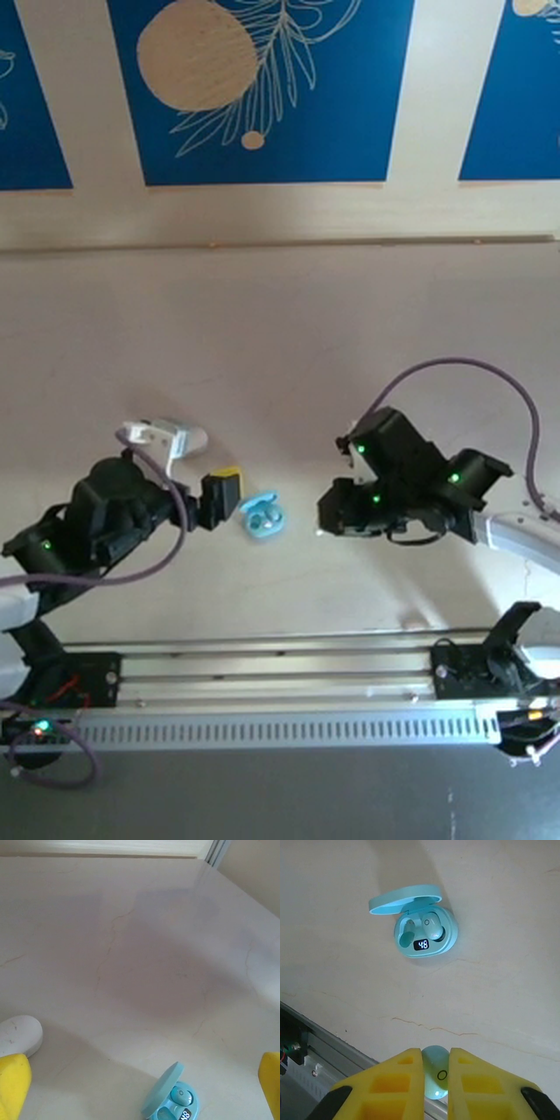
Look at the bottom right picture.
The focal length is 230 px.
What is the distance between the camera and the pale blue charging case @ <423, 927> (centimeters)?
18 centimeters, roughly.
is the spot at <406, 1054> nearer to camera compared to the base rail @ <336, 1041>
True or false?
true
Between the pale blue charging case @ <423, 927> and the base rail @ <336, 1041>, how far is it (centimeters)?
Just about 22 centimeters.
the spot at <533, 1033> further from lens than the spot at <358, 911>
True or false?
false
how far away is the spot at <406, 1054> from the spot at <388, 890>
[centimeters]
Close to 18 centimeters.
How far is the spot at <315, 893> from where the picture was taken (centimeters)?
Depth: 29 centimeters.
